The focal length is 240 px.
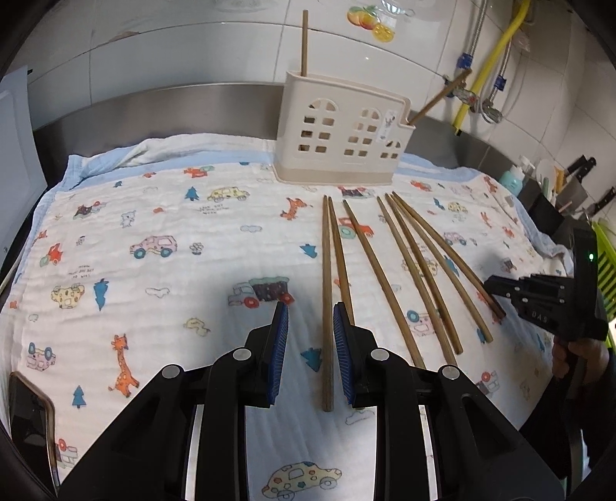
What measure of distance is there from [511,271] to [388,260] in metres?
0.251

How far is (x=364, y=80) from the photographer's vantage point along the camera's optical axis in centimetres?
35.2

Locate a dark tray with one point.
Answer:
(31,416)

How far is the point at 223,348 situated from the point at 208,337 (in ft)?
0.047

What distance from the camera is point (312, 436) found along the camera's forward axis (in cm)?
11.9

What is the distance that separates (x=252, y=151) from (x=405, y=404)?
372 mm

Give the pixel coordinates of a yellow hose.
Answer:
(497,50)

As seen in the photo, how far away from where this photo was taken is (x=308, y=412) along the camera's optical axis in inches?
5.16

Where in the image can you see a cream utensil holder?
[343, 131]

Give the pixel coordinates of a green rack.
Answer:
(606, 262)

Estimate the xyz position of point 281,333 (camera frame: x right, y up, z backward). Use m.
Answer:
(-0.013, -0.038, -0.101)

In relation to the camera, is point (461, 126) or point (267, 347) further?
point (461, 126)

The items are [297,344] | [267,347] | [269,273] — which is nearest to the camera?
[267,347]

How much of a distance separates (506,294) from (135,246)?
40.8 cm

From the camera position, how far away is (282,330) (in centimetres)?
10.4

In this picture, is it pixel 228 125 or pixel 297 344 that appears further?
pixel 228 125

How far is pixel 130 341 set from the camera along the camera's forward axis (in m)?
0.131

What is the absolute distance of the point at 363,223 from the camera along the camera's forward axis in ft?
0.914

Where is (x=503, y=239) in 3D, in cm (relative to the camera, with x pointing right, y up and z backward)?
(37.2, 1.8, -34.5)

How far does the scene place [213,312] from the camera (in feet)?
0.549

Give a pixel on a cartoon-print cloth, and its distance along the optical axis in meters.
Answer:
(162,216), 0.223 meters

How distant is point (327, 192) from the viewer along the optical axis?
0.310m
